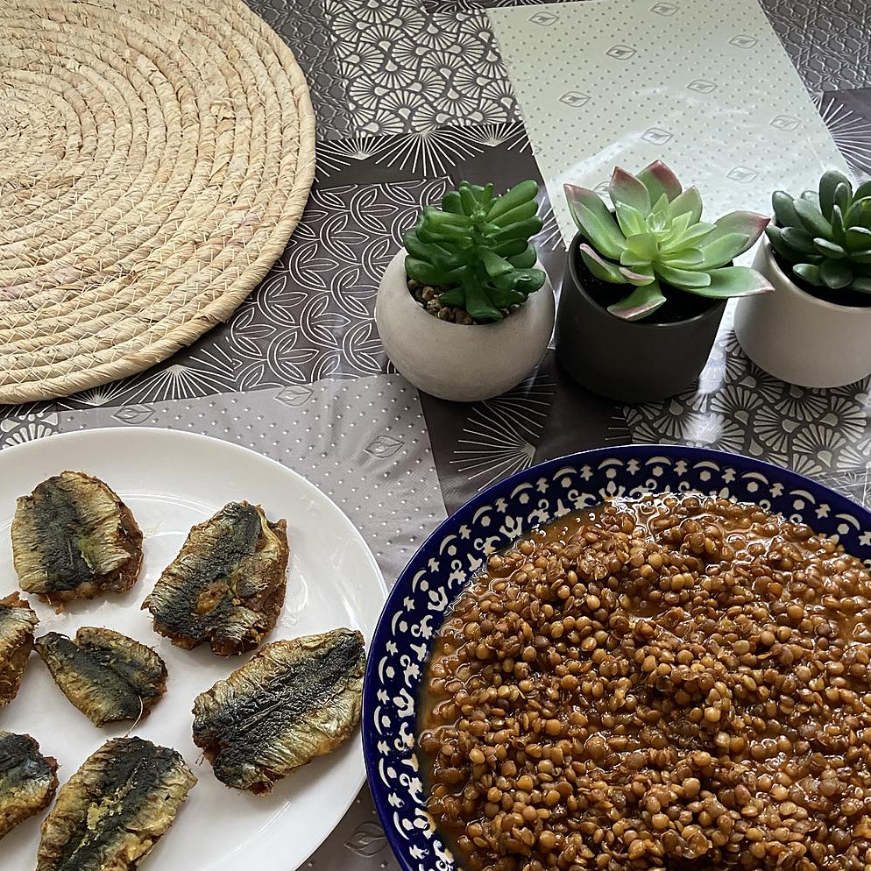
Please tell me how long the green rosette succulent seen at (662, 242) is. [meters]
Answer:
0.092
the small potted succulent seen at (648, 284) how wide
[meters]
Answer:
0.099
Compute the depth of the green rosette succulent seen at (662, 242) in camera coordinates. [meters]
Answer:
0.677
